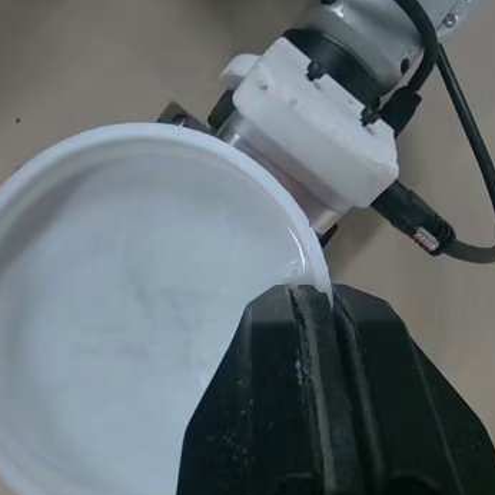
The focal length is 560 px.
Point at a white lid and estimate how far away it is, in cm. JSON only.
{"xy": [122, 381], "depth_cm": 10.2}
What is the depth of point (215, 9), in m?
0.246
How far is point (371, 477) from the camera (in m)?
0.058
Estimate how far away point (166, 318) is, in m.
0.105
